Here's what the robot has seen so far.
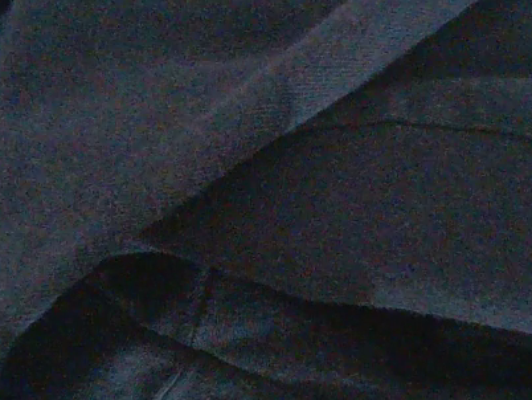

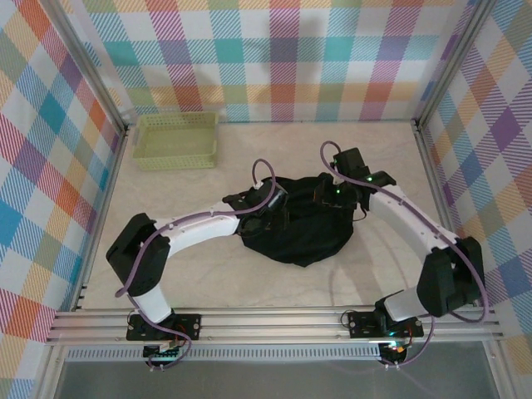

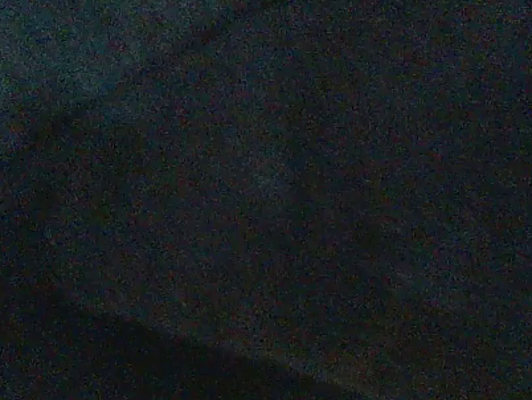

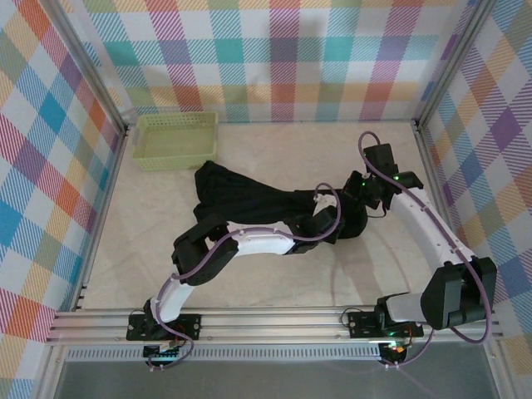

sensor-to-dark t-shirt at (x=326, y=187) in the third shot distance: 3.0 inches
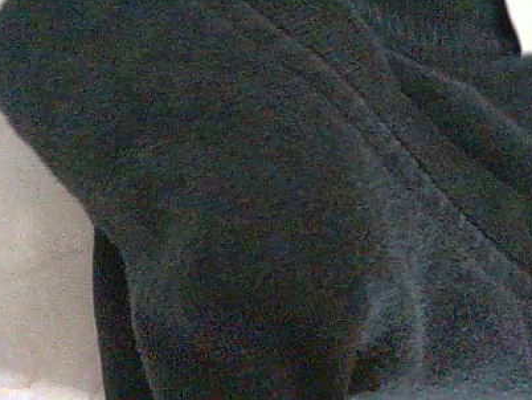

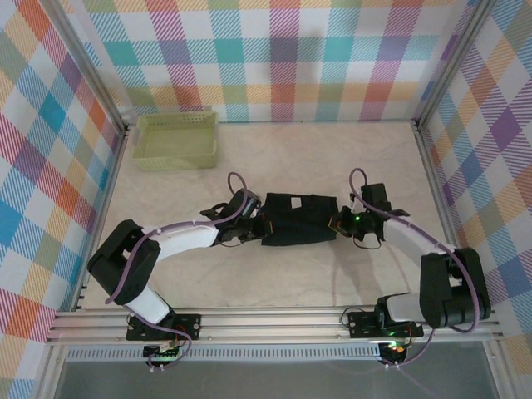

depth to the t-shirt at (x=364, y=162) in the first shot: 3.9 inches
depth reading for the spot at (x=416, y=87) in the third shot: 3.0 inches
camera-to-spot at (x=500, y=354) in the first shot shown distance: 4.0 inches
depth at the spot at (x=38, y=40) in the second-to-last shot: 3.9 inches
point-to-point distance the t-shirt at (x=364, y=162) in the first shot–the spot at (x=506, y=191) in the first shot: 1.1 inches
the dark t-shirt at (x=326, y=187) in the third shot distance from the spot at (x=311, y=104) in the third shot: 0.5 inches
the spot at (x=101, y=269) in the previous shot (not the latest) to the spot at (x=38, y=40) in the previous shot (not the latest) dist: 1.9 inches
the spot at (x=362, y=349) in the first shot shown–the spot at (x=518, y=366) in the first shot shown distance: 1.3 inches
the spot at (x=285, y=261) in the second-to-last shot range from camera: 3.1 inches
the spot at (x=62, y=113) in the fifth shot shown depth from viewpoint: 3.7 inches
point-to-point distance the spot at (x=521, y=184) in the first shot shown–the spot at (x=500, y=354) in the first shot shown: 1.4 inches
